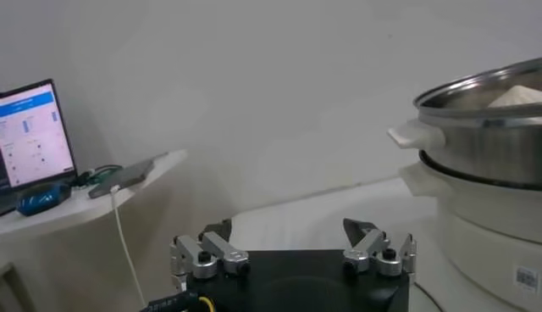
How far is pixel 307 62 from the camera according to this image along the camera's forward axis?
633mm

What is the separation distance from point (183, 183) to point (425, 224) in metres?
0.588

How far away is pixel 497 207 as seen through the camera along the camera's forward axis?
263 mm

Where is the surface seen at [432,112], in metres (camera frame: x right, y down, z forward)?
(0.171, -0.050, 0.299)

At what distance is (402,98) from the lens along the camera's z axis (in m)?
0.629

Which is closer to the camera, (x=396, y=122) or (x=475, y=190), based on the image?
(x=475, y=190)

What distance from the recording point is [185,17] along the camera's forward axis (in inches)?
25.30

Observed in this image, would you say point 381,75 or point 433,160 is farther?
point 381,75

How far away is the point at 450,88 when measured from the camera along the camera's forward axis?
1.343ft

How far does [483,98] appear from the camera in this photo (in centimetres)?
41.0

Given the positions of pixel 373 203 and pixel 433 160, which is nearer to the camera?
pixel 433 160

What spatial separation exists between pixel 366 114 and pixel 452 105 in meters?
0.248

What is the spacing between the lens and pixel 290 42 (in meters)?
0.627

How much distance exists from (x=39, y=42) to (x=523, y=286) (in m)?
1.042

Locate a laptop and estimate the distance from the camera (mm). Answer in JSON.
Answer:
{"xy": [34, 136], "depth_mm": 690}

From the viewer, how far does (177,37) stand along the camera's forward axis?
0.658m

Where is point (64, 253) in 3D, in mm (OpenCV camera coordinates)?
(-682, 310, 898)

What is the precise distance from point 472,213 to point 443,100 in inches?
7.25
